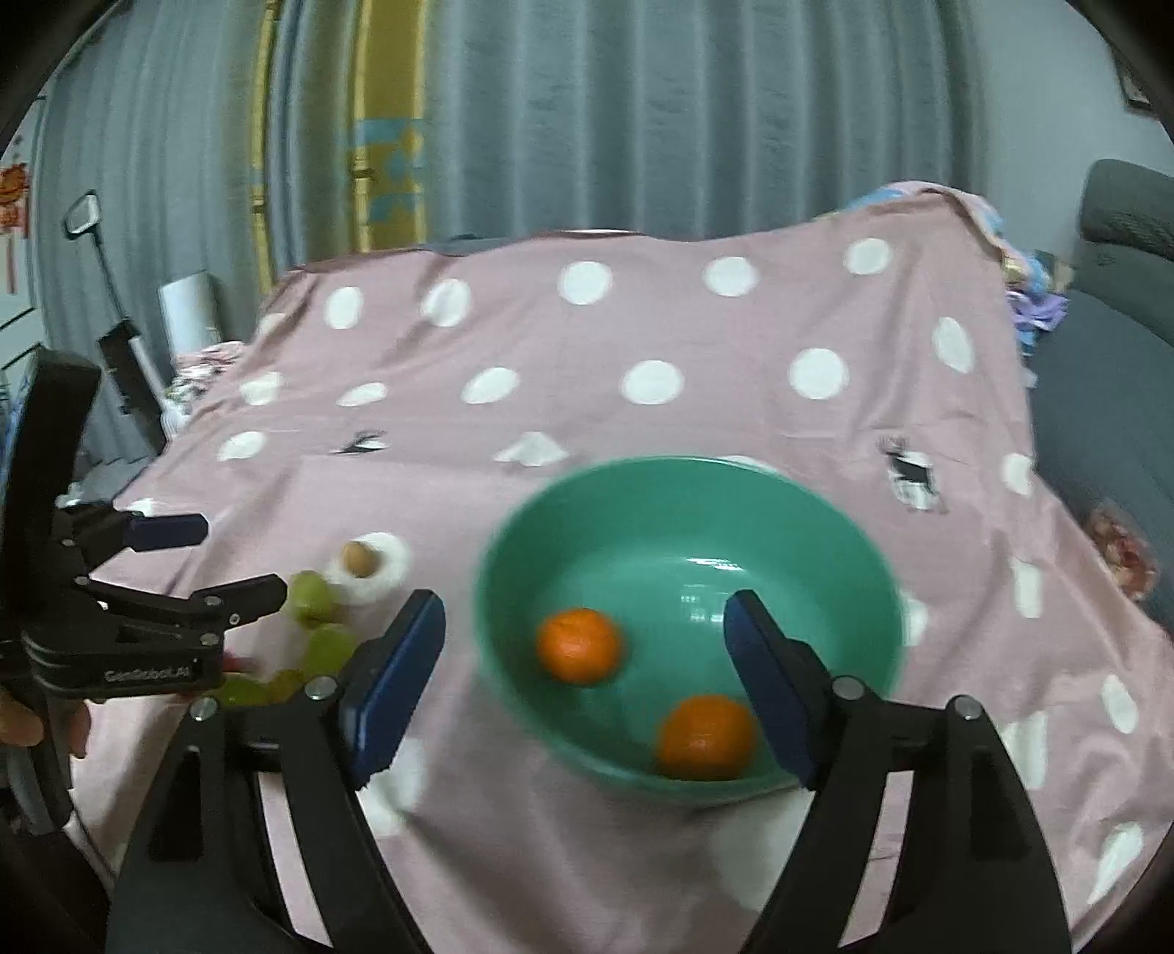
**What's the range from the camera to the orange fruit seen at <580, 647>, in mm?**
roughly 216 mm

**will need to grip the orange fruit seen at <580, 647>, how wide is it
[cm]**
roughly 4 cm

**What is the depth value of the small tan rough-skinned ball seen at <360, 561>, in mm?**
roughly 290 mm

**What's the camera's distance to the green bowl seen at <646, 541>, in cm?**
roughly 29 cm

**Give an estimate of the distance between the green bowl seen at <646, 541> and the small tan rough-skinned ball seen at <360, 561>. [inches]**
roughly 8 in

